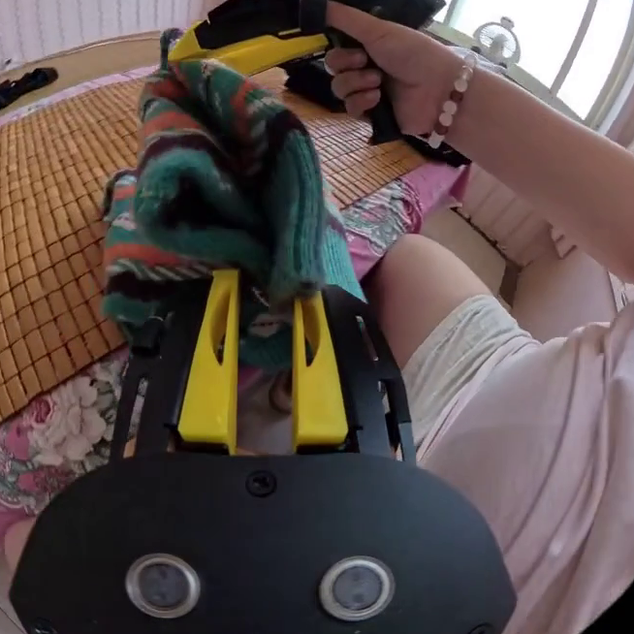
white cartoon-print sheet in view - No.
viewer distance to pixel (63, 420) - 20.3 centimeters.
